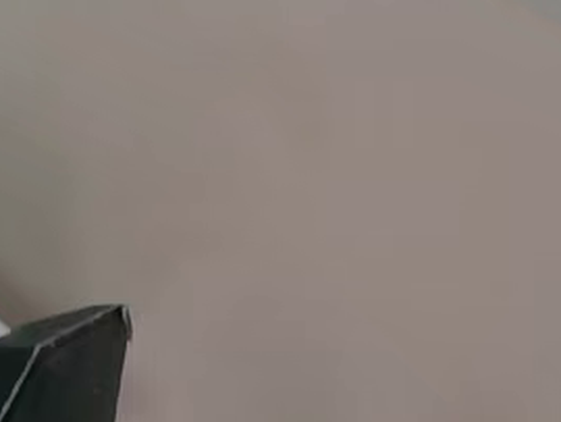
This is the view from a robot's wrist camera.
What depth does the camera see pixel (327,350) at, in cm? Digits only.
26.6
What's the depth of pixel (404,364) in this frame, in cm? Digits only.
26.5
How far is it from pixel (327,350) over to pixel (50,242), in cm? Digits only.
9.8
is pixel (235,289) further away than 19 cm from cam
Yes.
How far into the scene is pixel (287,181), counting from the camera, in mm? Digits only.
294
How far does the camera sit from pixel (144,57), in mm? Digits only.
313
